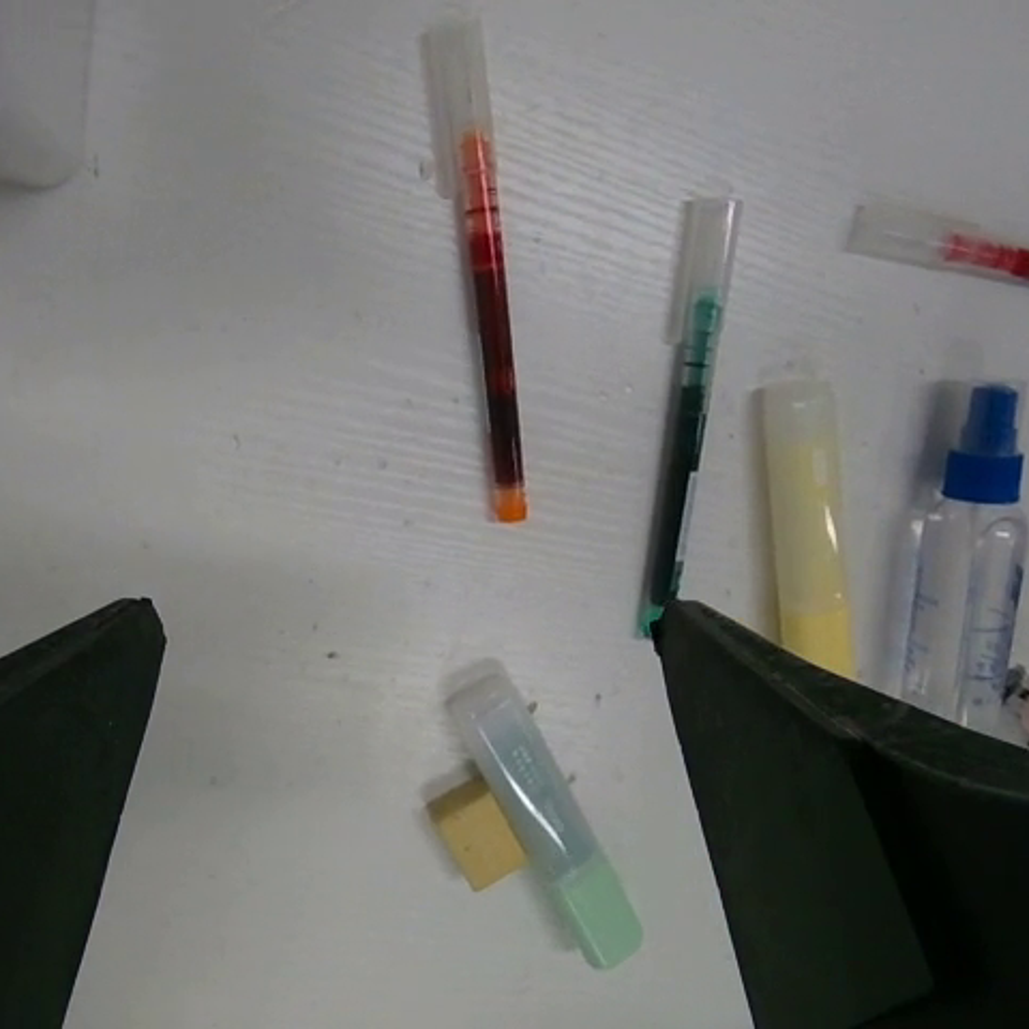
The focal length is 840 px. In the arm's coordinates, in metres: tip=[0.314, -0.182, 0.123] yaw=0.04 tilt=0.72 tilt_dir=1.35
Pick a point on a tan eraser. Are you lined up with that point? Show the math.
Tan eraser: at (470, 824)
Going straight down, the gripper lands at: (342, 511)
Error right in the image ≈ 0.038 m
Error up in the image ≈ -0.107 m
Image right, in the arm's axes = (cos(yaw), sin(yaw)) = (cos(0.04), sin(0.04)) = (0.999, 0.040)
Image up, in the arm's axes = (-sin(yaw), cos(yaw)) = (-0.040, 0.999)
Move = error right × image right + error up × image up = 0.038 × (0.999, 0.040) + (-0.107) × (-0.040, 0.999) = (0.042, -0.105) m
Target = tip + move = (0.314, -0.182) + (0.042, -0.105) = (0.356, -0.287) m
Length of the move = √(0.042² + (-0.105)²) = 0.113 m
Lined up (within 0.02 m)? 0.113 ≥ 0.02, so no
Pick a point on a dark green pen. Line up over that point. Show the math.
Dark green pen: at (708, 219)
Going straight down, the gripper lands at: (342, 511)
Error right in the image ≈ 0.114 m
Error up in the image ≈ 0.087 m
Image right, in the arm's axes = (cos(yaw), sin(yaw)) = (cos(0.04), sin(0.04)) = (0.999, 0.040)
Image up, in the arm's axes = (-sin(yaw), cos(yaw)) = (-0.040, 0.999)
Move = error right × image right + error up × image up = 0.114 × (0.999, 0.040) + 0.087 × (-0.040, 0.999) = (0.110, 0.091) m
Target = tip + move = (0.314, -0.182) + (0.110, 0.091) = (0.424, -0.091) m
Length of the move = √(0.110² + 0.091²) = 0.143 m
Lined up already (within 0.02 m)? 0.143 ≥ 0.02, so no
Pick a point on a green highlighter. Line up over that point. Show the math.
Green highlighter: at (504, 740)
Going straight down, the gripper lands at: (342, 511)
Error right in the image ≈ 0.050 m
Error up in the image ≈ -0.079 m
Image right, in the arm's axes = (cos(yaw), sin(yaw)) = (cos(0.04), sin(0.04)) = (0.999, 0.040)
Image up, in the arm's axes = (-sin(yaw), cos(yaw)) = (-0.040, 0.999)
Move = error right × image right + error up × image up = 0.050 × (0.999, 0.040) + (-0.079) × (-0.040, 0.999) = (0.053, -0.077) m
Target = tip + move = (0.314, -0.182) + (0.053, -0.077) = (0.367, -0.259) m
Length of the move = √(0.053² + (-0.077)²) = 0.093 m
Lined up already (within 0.02 m)? 0.093 ≥ 0.02, so no
